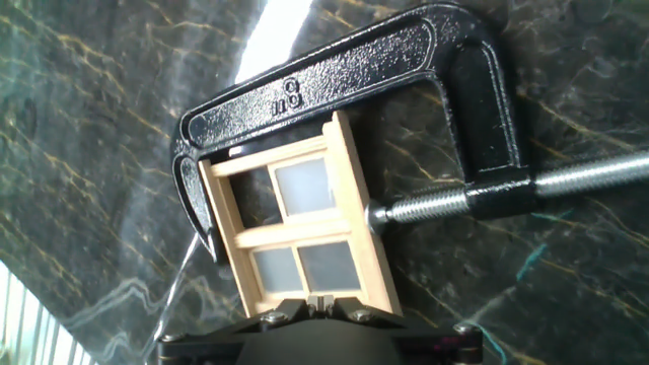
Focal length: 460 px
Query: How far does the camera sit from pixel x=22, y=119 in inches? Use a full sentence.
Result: Relative to the camera, pixel x=22, y=119 sits at a depth of 21.8 inches.
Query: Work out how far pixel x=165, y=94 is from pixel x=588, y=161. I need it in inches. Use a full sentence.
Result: The vector from pixel x=165, y=94 to pixel x=588, y=161 has a length of 13.3 inches.
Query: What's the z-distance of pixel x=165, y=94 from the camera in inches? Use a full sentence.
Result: The distance between the lens and pixel x=165, y=94 is 16.3 inches.
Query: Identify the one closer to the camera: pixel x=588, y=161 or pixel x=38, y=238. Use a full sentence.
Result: In the depth comparison of pixel x=588, y=161 and pixel x=38, y=238, the closer one is pixel x=588, y=161.
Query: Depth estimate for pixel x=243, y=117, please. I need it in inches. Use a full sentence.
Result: The estimated depth of pixel x=243, y=117 from the camera is 14.2 inches.
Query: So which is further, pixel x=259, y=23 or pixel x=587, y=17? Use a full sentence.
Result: In this photo, of pixel x=259, y=23 and pixel x=587, y=17, the more distant one is pixel x=259, y=23.
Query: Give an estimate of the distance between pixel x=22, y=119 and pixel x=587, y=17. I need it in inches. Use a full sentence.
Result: Measured point to point, pixel x=22, y=119 and pixel x=587, y=17 are 23.3 inches apart.
